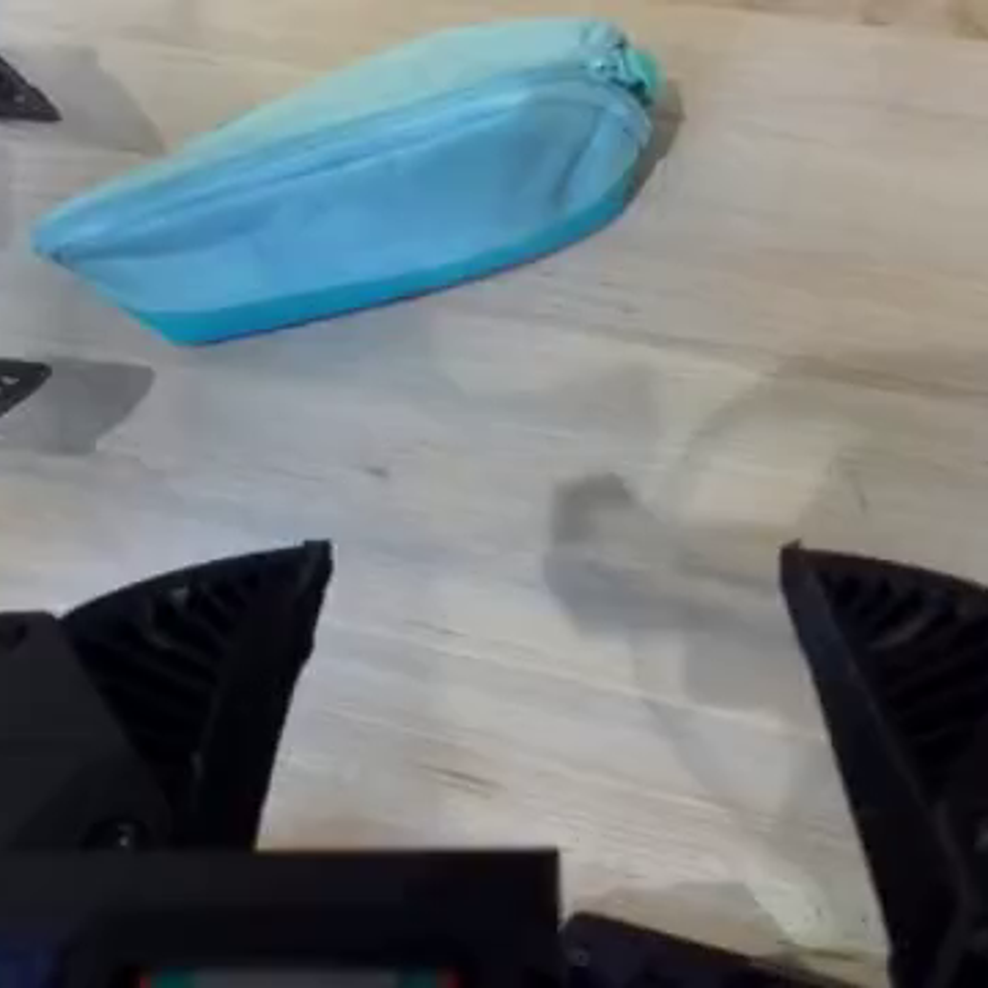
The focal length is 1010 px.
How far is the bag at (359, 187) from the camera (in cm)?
39.3
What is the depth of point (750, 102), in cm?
40.1
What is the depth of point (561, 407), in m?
0.42
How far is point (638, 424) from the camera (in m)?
0.42
